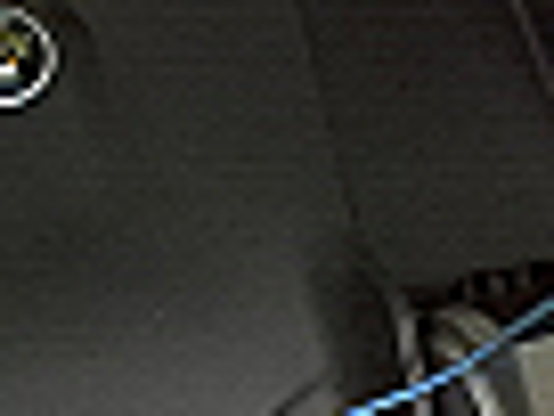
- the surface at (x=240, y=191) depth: 41 cm
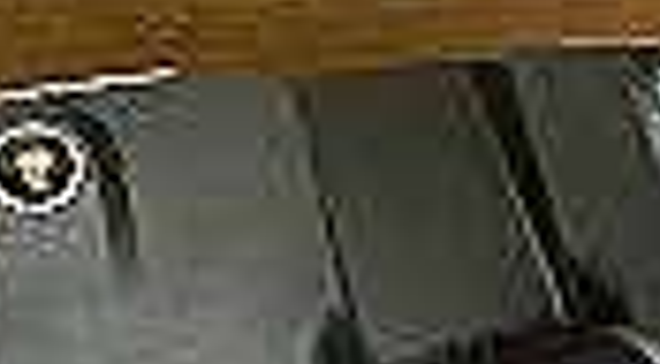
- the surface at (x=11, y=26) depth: 58 cm
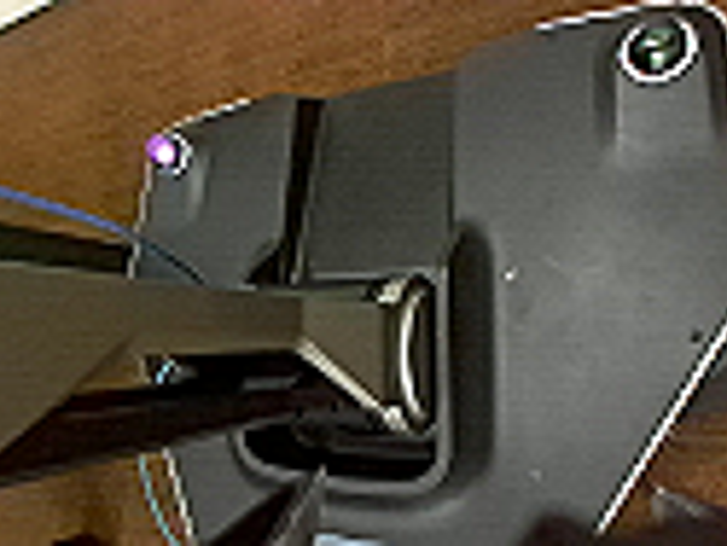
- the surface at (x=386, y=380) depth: 36 cm
